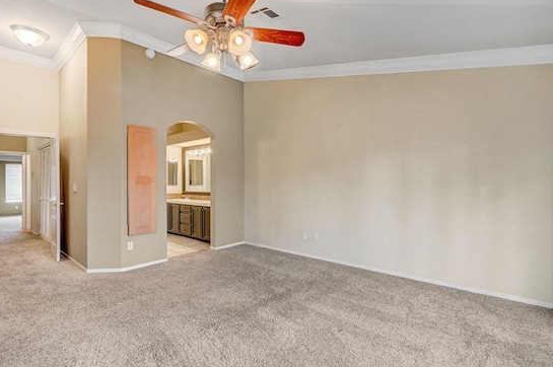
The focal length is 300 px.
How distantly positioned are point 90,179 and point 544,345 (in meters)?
5.13

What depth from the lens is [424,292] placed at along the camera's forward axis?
138 inches

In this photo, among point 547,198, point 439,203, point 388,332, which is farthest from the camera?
point 439,203

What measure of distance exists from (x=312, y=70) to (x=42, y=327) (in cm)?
455

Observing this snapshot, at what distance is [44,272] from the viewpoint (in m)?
4.20

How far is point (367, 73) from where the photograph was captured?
4.38 m

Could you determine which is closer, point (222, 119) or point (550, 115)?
point (550, 115)

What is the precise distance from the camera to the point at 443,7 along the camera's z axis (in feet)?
9.42

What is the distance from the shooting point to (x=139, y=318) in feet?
9.21

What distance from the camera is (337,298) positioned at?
3.31 m

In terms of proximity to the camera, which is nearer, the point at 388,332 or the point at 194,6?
the point at 388,332

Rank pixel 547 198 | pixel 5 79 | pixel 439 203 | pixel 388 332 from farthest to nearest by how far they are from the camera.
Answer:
pixel 5 79
pixel 439 203
pixel 547 198
pixel 388 332

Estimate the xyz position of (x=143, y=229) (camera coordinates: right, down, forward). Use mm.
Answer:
(-1863, 650, 4301)

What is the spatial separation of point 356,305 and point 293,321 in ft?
2.55

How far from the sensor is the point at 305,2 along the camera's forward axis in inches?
119

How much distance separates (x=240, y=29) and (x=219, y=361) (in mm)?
2505

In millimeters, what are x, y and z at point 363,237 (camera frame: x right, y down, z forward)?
(1294, 801, 4416)

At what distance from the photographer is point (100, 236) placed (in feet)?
13.5

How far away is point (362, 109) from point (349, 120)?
0.24 metres

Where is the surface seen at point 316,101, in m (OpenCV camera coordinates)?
(0.65, -1.32, 4.88)

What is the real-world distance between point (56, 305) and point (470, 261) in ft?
15.2

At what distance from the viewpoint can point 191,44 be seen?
96.8 inches

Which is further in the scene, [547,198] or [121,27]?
[121,27]
